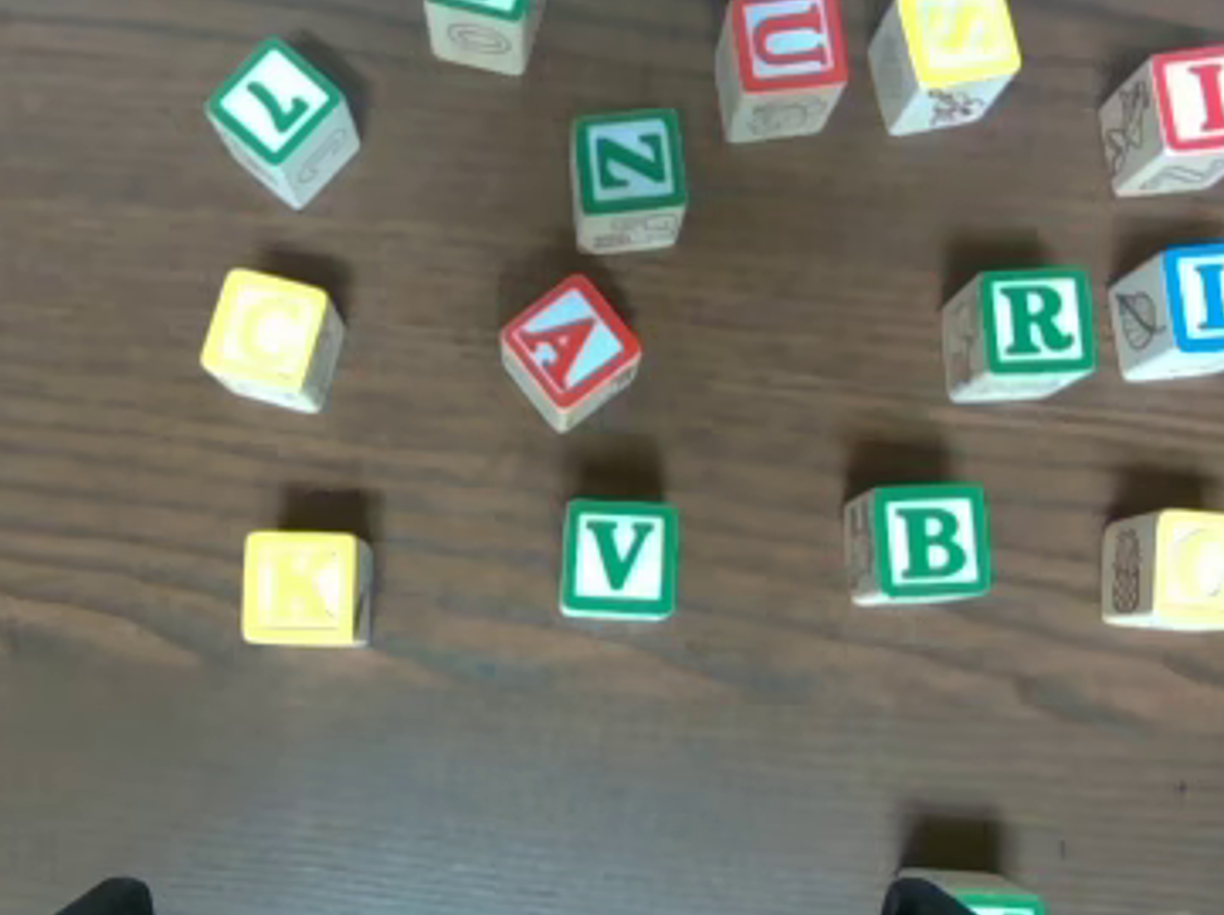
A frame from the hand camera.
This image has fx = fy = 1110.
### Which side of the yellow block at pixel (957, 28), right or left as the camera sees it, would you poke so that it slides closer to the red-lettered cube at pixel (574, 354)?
right

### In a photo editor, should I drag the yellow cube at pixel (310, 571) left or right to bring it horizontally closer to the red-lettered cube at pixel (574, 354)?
right

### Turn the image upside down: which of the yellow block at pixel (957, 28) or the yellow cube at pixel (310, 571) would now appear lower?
the yellow block

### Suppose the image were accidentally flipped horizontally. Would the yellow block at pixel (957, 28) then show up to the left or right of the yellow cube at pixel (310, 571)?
left

